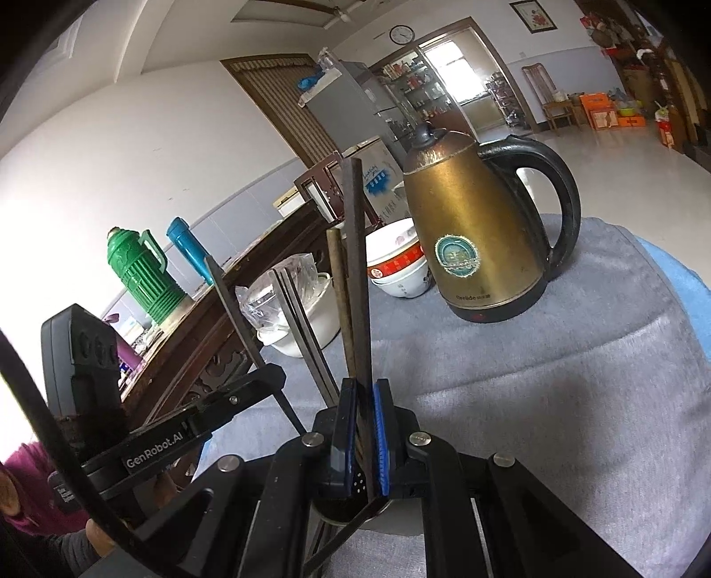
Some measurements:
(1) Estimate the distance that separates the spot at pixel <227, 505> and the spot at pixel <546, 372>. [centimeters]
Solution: approx. 26.9 centimeters
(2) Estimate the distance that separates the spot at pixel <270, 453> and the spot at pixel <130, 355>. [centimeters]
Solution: approx. 74.2 centimeters
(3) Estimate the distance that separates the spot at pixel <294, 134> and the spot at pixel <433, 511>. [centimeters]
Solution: approx. 279.0 centimeters
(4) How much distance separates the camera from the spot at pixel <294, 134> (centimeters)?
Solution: approx. 213.6 centimeters
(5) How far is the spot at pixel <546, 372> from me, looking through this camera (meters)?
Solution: approx. 0.214 meters
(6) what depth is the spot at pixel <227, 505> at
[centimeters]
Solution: approx. 5.0 centimeters
